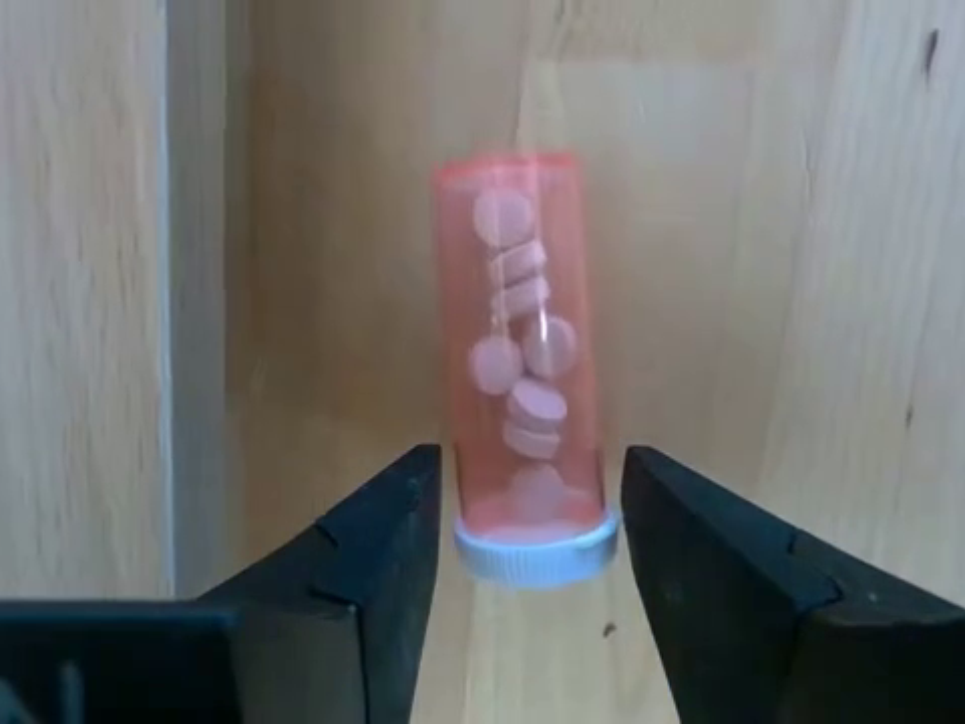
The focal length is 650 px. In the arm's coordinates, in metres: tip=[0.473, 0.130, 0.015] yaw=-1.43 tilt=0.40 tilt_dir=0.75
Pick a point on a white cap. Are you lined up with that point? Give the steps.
White cap: at (535, 548)
Going straight down, the gripper lands at: (536, 480)
Error right in the picture: about 0.002 m
Error up in the picture: about -0.008 m
Picture right, in the arm's axes = (cos(yaw), sin(yaw)) = (cos(-1.43), sin(-1.43)) = (0.140, -0.990)
Picture up, in the arm's axes = (-sin(yaw), cos(yaw)) = (0.990, 0.140)
Move = error right * picture right + error up * picture up = 0.002 * (0.140, -0.990) + (-0.008) * (0.990, 0.140) = (-0.008, -0.003) m
Goal = tip + move = (0.473, 0.130) + (-0.008, -0.003) = (0.465, 0.127) m
Length of the move = sqrt((-0.008)^2 + (-0.003)^2) = 0.009 m
Lined up (within 0.02 m)? 0.009 < 0.02, so yes
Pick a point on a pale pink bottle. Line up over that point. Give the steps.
Pale pink bottle: at (519, 363)
Going straight down, the gripper lands at: (536, 480)
Error right in the picture: about -0.002 m
Error up in the picture: about 0.020 m
Picture right, in the arm's axes = (cos(yaw), sin(yaw)) = (cos(-1.43), sin(-1.43)) = (0.140, -0.990)
Picture up, in the arm's axes = (-sin(yaw), cos(yaw)) = (0.990, 0.140)
Move = error right * picture right + error up * picture up = -0.002 * (0.140, -0.990) + 0.020 * (0.990, 0.140) = (0.020, 0.005) m
Goal = tip + move = (0.473, 0.130) + (0.020, 0.005) = (0.493, 0.135) m
Length of the move = sqrt(0.020^2 + 0.005^2) = 0.021 m
Lined up before moving (within 0.02 m)? 0.021 >= 0.02, so no
